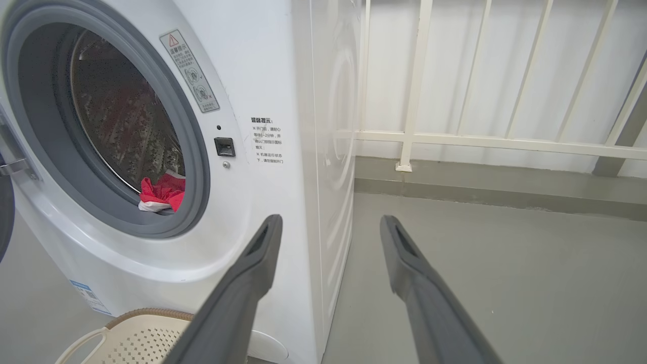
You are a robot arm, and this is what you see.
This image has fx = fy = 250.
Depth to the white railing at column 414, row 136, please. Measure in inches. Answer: 45.3 in
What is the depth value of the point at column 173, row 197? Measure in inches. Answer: 17.1 in
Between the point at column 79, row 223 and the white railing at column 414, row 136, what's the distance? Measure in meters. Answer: 1.180 m
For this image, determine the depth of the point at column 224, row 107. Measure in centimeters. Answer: 26.5 cm
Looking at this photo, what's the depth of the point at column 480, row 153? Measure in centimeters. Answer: 123.2 cm
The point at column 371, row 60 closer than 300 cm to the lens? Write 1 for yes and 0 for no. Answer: 1
